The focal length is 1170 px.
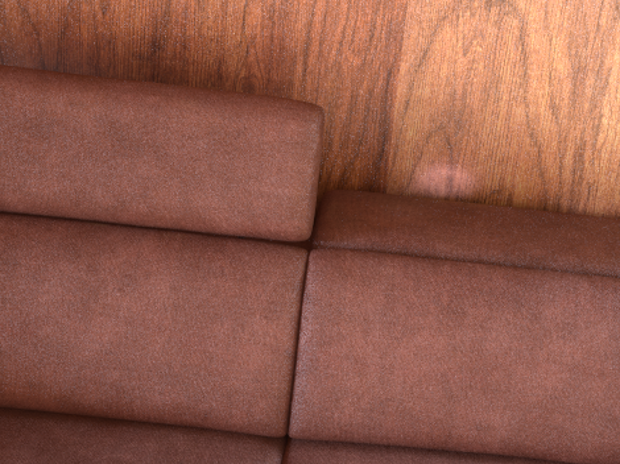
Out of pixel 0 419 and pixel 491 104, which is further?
pixel 491 104

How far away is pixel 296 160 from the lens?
5.66ft

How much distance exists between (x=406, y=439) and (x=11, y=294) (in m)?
0.61

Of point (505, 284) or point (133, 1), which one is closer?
point (505, 284)

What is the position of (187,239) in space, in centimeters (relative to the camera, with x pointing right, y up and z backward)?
(-18, -1, -177)

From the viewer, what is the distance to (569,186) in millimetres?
1948

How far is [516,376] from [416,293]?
7.5 inches

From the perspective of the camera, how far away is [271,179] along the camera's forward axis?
68.2 inches

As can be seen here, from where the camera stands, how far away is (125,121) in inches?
68.3

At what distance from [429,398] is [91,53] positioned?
30.5 inches

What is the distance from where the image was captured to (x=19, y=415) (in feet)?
5.81

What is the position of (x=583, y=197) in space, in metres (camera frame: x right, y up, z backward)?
(0.46, 0.06, -1.95)

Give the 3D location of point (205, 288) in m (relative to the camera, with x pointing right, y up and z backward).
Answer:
(-0.15, -0.08, -1.74)

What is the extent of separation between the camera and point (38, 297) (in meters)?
1.75

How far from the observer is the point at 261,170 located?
1.73 meters

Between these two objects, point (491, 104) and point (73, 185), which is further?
point (491, 104)

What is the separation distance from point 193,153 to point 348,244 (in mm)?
275

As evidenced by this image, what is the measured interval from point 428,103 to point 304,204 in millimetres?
310

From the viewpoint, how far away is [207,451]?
1.72 m

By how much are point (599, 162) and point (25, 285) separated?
923 millimetres

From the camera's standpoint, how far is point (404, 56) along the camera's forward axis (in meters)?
1.87
